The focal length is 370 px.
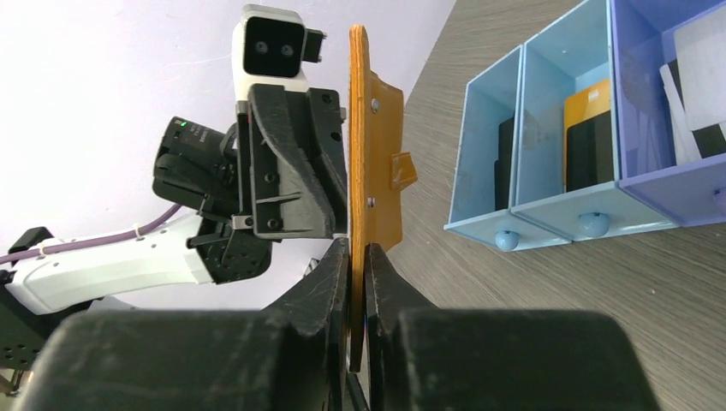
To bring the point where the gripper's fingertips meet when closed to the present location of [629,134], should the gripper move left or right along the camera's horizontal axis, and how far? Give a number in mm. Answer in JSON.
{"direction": "right", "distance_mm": 165}

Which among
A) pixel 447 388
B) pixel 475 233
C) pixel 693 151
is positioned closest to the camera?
pixel 447 388

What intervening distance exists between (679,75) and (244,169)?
30.5 centimetres

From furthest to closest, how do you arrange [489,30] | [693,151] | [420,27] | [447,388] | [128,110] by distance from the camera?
1. [420,27]
2. [128,110]
3. [489,30]
4. [693,151]
5. [447,388]

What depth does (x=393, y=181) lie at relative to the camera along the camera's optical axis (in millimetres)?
151

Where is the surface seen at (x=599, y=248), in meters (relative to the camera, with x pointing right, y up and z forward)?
(0.181, -0.032, 0.283)

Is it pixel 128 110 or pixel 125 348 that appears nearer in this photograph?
pixel 125 348

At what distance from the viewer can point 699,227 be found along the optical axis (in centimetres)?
23.4

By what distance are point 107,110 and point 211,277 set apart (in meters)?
0.454

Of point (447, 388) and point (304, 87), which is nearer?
point (447, 388)

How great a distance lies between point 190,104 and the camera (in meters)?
0.653

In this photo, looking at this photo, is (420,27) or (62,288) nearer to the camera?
(62,288)

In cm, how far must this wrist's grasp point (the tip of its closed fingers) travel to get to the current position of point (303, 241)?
68.7

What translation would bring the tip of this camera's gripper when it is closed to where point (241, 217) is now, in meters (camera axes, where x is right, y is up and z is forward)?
(-0.079, 0.009, 0.095)

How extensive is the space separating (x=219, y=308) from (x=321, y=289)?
31.74 inches

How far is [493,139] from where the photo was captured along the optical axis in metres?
0.385

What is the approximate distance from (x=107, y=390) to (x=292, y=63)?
269mm

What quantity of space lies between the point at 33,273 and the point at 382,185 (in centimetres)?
38.0

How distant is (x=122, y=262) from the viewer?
34.6 cm

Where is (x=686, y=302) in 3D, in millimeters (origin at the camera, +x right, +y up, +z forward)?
(198, -59, 226)

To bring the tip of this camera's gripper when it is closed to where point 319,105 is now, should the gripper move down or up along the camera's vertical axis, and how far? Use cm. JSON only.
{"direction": "up", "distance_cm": 8.5}

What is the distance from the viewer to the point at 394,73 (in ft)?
2.404

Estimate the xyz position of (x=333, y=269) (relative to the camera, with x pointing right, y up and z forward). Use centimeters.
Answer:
(-0.9, -1.8, 10.9)

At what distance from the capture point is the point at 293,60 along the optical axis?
26.8cm

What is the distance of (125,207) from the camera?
68.2cm

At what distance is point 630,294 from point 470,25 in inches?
18.75

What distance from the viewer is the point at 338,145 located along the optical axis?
0.235 metres
